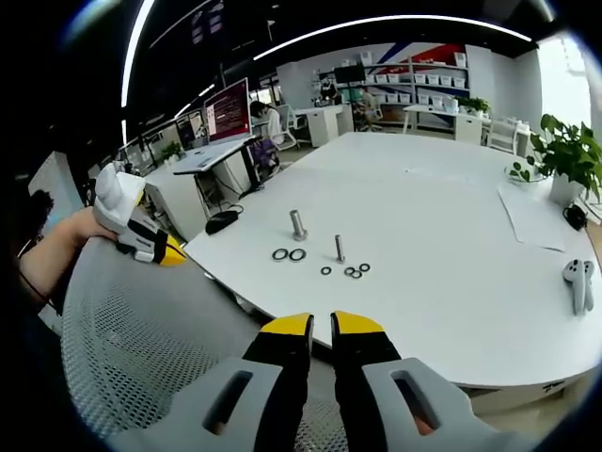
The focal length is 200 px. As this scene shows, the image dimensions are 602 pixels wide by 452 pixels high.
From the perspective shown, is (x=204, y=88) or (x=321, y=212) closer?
(x=321, y=212)

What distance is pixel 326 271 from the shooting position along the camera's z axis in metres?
0.347

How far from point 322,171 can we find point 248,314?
54.2 cm

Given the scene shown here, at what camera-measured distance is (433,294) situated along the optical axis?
0.860 ft

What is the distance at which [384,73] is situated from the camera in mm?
3817

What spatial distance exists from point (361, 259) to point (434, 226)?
0.618ft

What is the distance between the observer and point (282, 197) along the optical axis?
0.602 m

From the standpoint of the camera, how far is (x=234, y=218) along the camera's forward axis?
0.549m

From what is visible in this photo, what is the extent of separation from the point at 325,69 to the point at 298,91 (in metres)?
1.070

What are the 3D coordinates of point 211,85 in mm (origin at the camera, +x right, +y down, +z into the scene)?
(-2713, -3764, 3828)

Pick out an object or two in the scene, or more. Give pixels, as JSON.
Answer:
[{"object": "potted plant", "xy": [565, 155]}]

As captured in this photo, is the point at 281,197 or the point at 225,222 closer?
the point at 225,222

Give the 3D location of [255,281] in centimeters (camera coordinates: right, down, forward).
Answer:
(-10.8, 10.5, 35.8)

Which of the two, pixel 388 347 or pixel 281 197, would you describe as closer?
pixel 388 347

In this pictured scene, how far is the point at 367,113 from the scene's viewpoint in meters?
3.819

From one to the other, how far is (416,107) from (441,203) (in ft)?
10.083

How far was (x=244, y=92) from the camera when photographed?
60.6 centimetres

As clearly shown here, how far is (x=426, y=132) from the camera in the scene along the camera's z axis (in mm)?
3883
